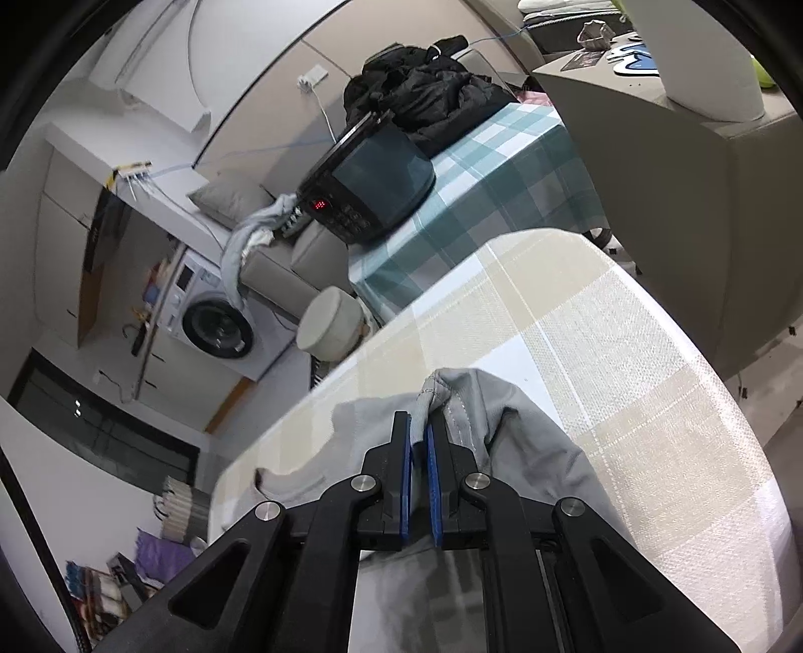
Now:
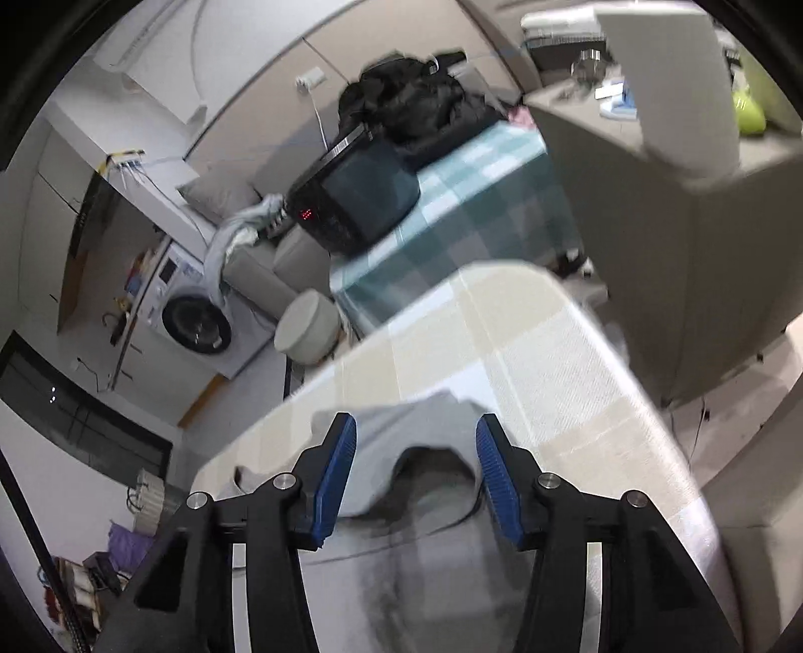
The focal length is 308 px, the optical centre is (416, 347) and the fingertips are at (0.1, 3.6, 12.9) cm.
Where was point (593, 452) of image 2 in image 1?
[658, 430]
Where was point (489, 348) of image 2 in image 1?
[527, 320]
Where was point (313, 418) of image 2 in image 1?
[334, 412]
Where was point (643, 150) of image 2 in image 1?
[667, 104]
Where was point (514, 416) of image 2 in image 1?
[563, 393]
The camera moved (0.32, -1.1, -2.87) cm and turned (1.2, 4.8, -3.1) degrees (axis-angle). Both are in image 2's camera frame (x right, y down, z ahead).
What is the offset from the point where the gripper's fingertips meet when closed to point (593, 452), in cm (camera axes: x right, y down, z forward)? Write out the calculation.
Match in image 1: (658, 430)
Lens distortion: too large to triangulate
Depth ~ 14.2 cm
Right of the camera ~ 9.8 cm
Down from the camera ~ 5.8 cm
Offset = (right, down, depth) - fingertips = (9.8, 5.8, 14.2) - (0.1, 3.6, 12.9) = (9.7, 2.2, 1.3) cm
If I closed now, would that point be between the fingertips? no
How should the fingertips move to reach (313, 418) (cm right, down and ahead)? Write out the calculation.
Match in image 1: (334, 412)
Lens distortion: too large to triangulate
Depth ~ 28.7 cm
Right of the camera ~ -10.2 cm
Down from the camera ~ 7.0 cm
Offset = (right, down, depth) - fingertips = (-10.2, 7.0, 28.7) - (0.1, 3.6, 12.9) = (-10.3, 3.4, 15.8) cm
If I closed now, would that point be between the fingertips? no
